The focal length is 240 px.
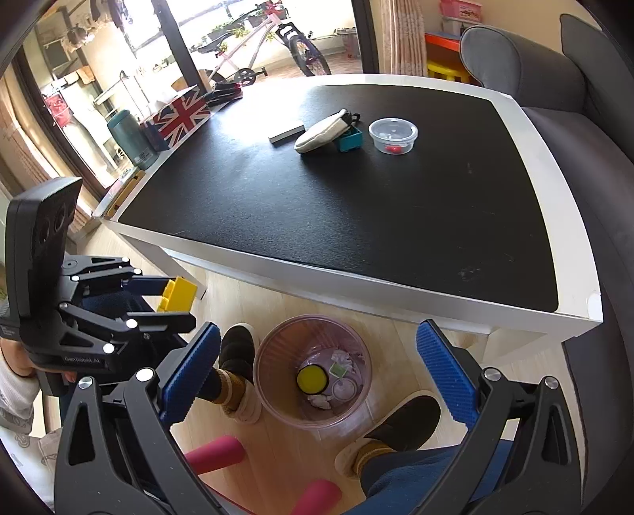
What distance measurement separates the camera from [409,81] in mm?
409

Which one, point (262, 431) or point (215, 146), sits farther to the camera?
point (262, 431)

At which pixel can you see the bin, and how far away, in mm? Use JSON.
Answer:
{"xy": [312, 370], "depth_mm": 553}

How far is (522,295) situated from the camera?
14.9cm

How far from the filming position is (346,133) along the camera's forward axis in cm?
27.4

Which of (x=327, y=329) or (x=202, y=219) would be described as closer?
(x=202, y=219)

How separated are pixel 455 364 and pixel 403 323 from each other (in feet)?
1.84

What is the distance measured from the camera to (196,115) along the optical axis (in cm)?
48.9

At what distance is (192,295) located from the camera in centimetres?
16.8

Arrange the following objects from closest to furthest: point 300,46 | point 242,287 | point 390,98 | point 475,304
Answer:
point 475,304 → point 390,98 → point 242,287 → point 300,46

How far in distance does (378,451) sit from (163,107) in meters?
0.85

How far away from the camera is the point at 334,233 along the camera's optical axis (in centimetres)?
22.1

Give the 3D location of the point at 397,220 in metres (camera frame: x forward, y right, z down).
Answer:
(0.215, 0.074, -0.034)

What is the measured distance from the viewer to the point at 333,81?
46.2 cm

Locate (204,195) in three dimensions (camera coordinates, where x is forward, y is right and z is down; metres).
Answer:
(0.303, -0.154, -0.084)

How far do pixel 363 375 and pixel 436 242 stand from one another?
43.6 centimetres

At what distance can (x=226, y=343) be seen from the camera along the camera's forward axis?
1.995 ft

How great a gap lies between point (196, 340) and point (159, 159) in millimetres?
538

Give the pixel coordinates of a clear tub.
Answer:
(393,134)
